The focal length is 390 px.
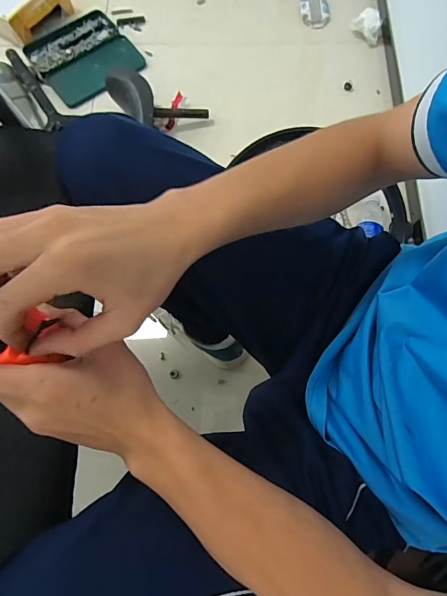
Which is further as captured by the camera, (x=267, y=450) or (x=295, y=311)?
(x=295, y=311)

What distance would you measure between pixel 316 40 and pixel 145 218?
112.4cm

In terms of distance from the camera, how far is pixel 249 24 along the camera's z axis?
1188mm

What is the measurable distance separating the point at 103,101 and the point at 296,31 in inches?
22.28

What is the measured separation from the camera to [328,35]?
111.8 centimetres

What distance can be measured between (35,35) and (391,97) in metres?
0.97

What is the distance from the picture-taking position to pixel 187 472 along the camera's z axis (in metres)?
0.27

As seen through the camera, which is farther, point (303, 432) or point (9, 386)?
point (303, 432)

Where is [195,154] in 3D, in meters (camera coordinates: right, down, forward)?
(-0.023, -0.141, 0.416)

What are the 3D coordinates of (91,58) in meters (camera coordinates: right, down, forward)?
(-0.332, -0.620, 1.144)

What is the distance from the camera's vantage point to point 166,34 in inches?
46.52

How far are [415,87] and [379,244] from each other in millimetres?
779

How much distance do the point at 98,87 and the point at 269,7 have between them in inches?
21.79

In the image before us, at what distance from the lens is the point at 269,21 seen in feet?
3.91

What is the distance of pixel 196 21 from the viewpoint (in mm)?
1188

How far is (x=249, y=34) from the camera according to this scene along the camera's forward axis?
3.851ft

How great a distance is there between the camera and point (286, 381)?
0.45m

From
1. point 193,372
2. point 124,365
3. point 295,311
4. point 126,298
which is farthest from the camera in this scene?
point 193,372

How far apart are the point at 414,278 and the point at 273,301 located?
0.501 ft

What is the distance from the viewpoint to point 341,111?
3.413 feet

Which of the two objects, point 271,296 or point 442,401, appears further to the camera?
point 271,296

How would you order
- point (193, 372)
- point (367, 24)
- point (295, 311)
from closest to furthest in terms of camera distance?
point (295, 311)
point (193, 372)
point (367, 24)

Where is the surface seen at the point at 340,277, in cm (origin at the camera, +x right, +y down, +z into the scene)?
(14.0, -1.9, 43.8)
